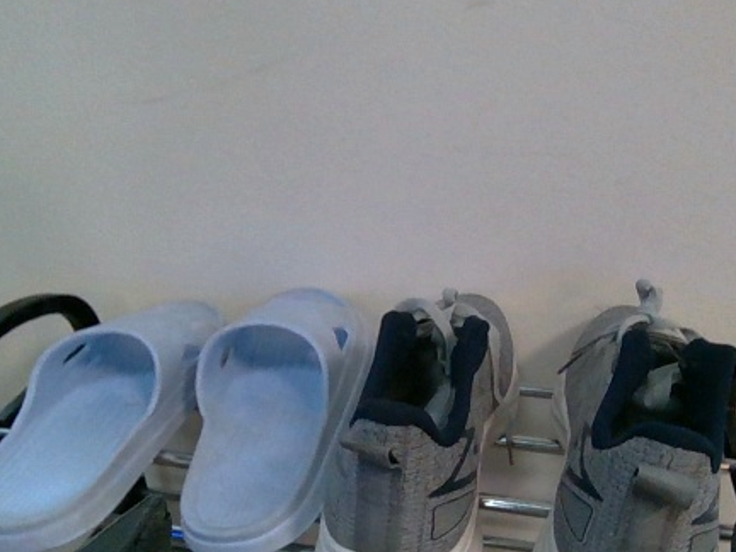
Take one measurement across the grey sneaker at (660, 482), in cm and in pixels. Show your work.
Physical span: about 6.2 cm
Endpoints: (565, 469), (718, 491)
Span in the image = sqrt((718 - 565)^2 + (491 - 469)^2) = 155 px
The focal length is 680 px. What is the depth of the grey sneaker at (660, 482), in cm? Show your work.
Depth = focal length * physical span / span in the image = 680 * 6.2 / 155 = 27.2 cm
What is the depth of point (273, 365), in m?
0.455
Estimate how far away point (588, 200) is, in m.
0.439
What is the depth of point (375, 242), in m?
0.484
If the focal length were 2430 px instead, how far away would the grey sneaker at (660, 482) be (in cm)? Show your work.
Depth = focal length * physical span / span in the image = 2430 * 6.2 / 155 = 97.2 cm
